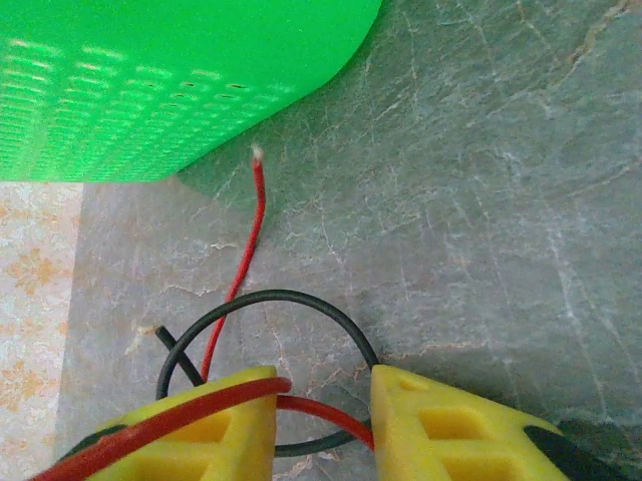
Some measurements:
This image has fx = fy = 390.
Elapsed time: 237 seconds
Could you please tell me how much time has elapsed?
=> The elapsed time is 237 seconds.
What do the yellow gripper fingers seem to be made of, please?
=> Plastic
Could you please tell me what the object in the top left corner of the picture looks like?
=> A bright green perforated basket
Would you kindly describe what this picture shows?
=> A yellow gripper is over a grey stone-patterned surface with red and black wires, next to a bright green container with small holes.
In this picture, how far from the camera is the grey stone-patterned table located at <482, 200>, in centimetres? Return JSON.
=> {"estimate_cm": 8.9}
